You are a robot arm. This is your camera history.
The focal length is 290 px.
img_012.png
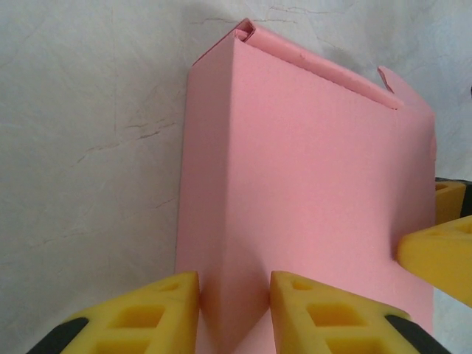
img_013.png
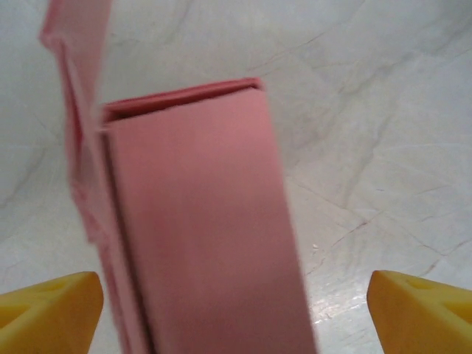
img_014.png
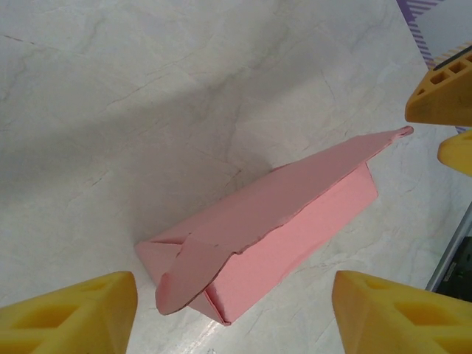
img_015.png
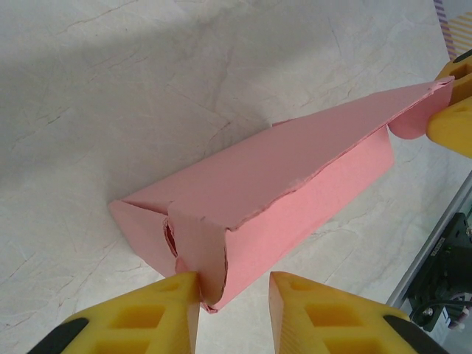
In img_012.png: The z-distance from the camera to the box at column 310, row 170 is 0.110 meters.
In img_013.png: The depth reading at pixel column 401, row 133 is 0.183 meters.
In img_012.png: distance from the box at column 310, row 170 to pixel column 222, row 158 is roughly 0.037 meters
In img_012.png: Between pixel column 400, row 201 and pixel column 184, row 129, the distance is 0.112 meters.
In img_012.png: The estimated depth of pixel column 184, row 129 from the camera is 0.120 meters.
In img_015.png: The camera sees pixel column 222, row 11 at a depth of 0.246 meters.
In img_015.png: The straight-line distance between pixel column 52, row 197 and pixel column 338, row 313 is 0.169 meters.
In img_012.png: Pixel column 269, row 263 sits 0.096 meters from the camera.
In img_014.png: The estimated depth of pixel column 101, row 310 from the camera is 0.071 meters.
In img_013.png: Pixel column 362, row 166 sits 0.181 meters from the camera.
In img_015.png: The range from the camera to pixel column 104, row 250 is 0.185 meters.
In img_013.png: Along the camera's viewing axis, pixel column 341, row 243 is 0.181 meters out.
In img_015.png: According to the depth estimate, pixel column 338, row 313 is 0.070 meters from the camera.
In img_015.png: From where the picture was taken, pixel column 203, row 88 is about 0.231 meters away.
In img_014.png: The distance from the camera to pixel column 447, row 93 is 0.199 meters.
